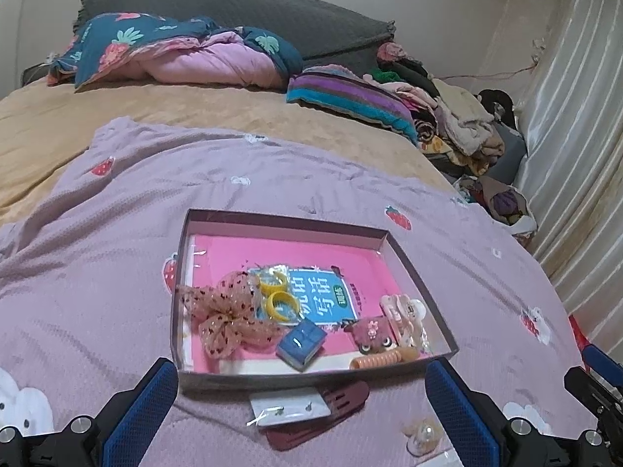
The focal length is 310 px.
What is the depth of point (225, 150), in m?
0.559
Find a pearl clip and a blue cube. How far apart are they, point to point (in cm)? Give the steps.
Pearl clip: at (422, 436), depth ≈ 26.6 cm
Blue cube: at (300, 342), depth ≈ 28.0 cm
Offset across the image ≈ 16.2 cm
Depth offset = 28.0 - 26.6 = 1.4 cm
Total distance = √(offset across the image² + depth offset²) = √(16.2² + 1.4²) = 16.3 cm
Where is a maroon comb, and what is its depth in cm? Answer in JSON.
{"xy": [350, 397], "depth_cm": 26.6}
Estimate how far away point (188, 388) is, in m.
0.229
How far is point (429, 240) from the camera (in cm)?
54.9
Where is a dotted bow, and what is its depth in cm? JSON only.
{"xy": [229, 317], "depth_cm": 28.8}
